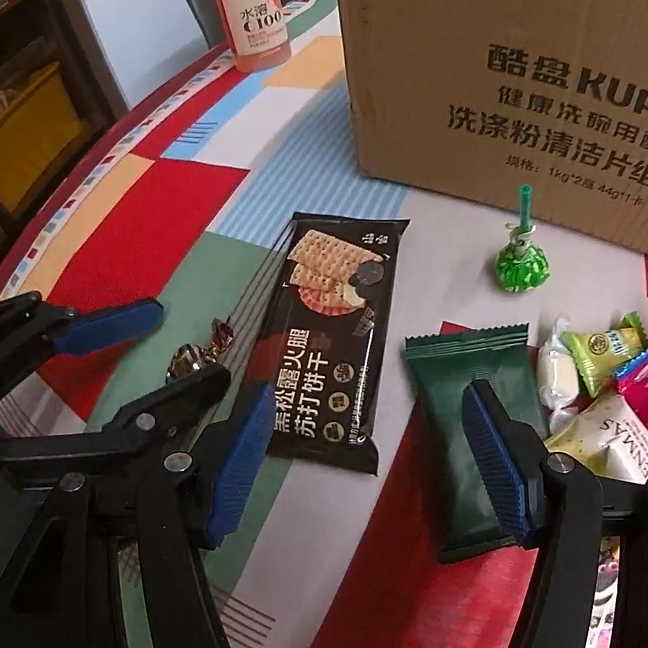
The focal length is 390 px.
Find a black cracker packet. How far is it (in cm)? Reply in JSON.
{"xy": [334, 339], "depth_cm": 15.5}
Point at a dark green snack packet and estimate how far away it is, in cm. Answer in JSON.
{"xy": [447, 392], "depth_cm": 14.4}
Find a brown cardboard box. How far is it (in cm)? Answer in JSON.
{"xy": [563, 82], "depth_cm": 12.7}
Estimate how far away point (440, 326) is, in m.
0.172
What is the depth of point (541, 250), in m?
0.167
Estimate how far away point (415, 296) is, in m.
0.182
